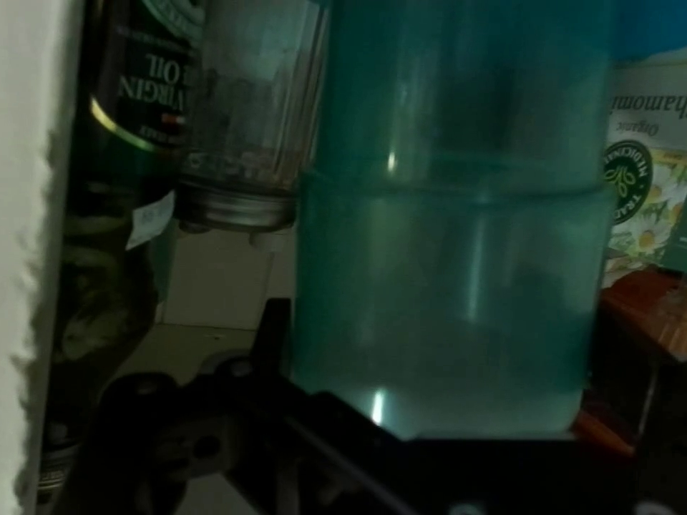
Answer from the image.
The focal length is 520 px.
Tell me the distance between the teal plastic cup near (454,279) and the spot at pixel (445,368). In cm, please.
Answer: They're about 2.2 centimeters apart.
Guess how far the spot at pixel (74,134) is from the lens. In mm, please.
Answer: The camera is 139 millimeters from the spot at pixel (74,134).
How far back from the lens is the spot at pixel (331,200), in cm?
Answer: About 13.2 centimeters.
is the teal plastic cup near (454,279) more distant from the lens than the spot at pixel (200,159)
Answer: No
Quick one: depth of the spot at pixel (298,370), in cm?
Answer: Close to 14.3 centimeters.
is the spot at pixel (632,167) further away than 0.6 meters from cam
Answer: No
